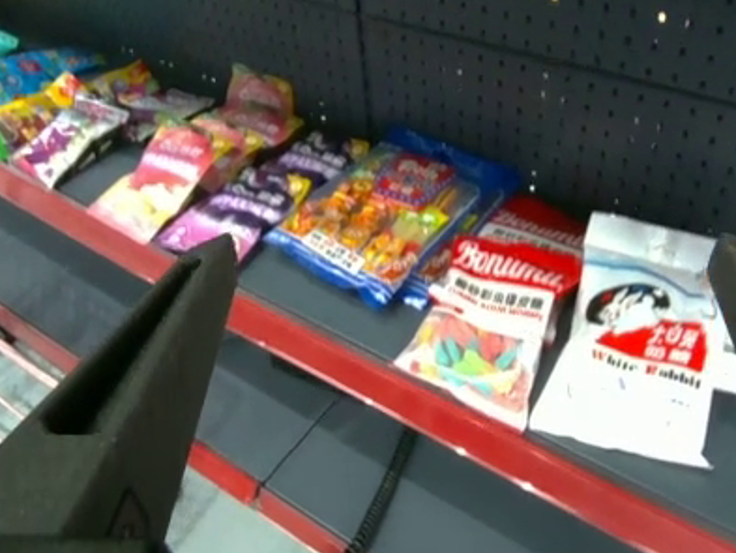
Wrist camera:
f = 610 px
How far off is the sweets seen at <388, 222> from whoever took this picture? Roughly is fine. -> That's 64 centimeters.
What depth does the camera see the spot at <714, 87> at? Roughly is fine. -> Approximately 52 centimeters.
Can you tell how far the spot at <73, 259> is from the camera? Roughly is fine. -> 129 centimeters, roughly.
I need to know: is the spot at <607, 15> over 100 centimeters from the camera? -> No
